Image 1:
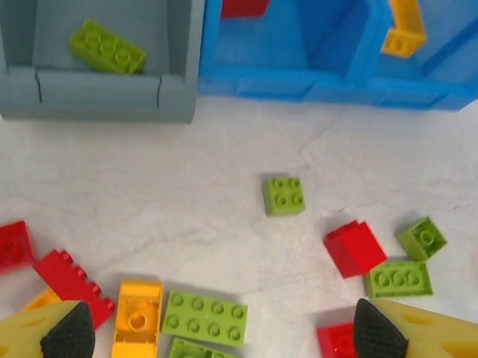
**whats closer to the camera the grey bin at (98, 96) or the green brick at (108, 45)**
The grey bin.

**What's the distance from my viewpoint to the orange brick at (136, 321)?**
Approximately 278mm.

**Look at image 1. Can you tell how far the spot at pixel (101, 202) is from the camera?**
Approximately 320mm.

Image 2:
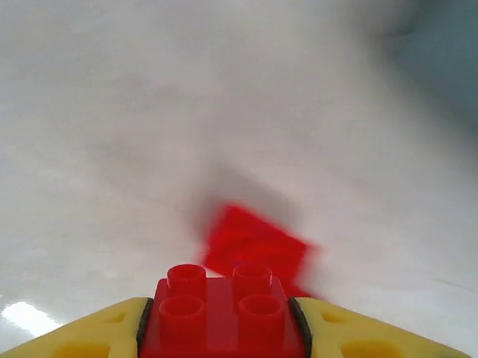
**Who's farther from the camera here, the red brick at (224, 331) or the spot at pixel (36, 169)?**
The spot at pixel (36, 169).

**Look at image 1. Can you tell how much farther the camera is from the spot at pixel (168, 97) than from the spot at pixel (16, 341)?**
Approximately 243mm.

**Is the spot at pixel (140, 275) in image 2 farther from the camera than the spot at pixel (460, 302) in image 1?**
No.

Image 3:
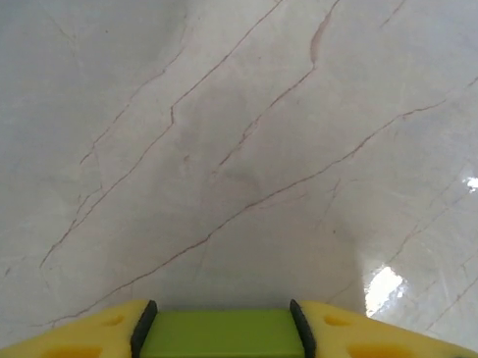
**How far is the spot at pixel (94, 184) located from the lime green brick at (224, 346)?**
Approximately 48mm.

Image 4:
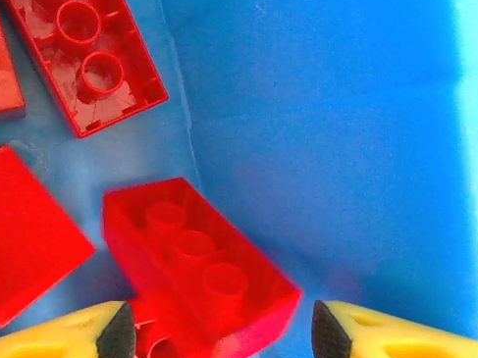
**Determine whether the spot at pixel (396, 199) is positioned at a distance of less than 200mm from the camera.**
Yes.

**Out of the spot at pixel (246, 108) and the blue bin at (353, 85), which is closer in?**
The blue bin at (353, 85).

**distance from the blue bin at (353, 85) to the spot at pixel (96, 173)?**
Approximately 96mm.

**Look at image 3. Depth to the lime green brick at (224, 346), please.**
Approximately 74mm.

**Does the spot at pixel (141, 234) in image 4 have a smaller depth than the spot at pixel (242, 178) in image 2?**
Yes.

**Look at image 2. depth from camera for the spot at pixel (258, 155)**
Approximately 193mm.

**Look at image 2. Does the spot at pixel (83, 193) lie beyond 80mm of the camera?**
Yes.

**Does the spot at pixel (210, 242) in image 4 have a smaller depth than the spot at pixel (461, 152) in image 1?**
Yes.

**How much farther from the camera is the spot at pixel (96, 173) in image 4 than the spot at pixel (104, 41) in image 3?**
49mm.

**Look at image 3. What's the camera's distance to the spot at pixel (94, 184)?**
Approximately 91mm.

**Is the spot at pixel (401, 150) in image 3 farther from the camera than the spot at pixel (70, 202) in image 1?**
No.

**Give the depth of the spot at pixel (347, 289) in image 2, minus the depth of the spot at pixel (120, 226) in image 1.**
-106mm.

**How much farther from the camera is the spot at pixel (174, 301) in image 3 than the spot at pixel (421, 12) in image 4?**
31mm.

